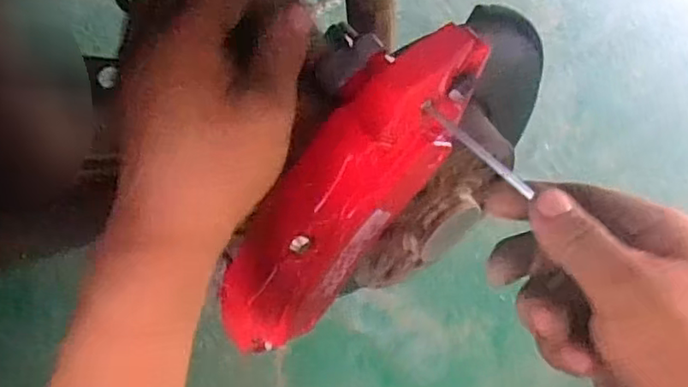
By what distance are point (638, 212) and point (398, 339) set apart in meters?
0.50

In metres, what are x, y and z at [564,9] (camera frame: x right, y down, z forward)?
(0.353, -0.294, 0.986)

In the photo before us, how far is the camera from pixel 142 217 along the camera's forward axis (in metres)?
0.24

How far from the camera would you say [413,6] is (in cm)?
104.8

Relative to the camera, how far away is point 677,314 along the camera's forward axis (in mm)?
220

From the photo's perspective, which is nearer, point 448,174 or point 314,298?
point 314,298

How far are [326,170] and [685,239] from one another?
0.16 meters

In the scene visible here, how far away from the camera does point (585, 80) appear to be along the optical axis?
92.2cm

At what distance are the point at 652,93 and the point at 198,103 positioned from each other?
847 mm

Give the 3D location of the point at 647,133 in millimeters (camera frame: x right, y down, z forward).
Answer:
(431, -85, 874)

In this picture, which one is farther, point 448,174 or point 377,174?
point 448,174

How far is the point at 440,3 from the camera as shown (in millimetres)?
1044

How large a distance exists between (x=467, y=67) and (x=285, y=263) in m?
0.14

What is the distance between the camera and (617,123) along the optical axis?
0.89m

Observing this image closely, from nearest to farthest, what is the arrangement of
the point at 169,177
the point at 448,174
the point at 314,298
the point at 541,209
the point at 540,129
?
the point at 169,177 < the point at 541,209 < the point at 314,298 < the point at 448,174 < the point at 540,129

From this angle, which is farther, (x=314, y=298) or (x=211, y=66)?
(x=314, y=298)

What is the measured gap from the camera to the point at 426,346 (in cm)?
72.0

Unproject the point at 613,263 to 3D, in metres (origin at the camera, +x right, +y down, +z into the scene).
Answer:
(0.103, 0.026, 0.234)

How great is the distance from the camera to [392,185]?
1.076 ft

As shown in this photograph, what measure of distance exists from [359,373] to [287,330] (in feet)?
1.16

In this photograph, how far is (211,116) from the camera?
24.3 cm

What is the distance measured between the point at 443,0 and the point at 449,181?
27.94 inches

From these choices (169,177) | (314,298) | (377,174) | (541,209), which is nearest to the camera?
(169,177)
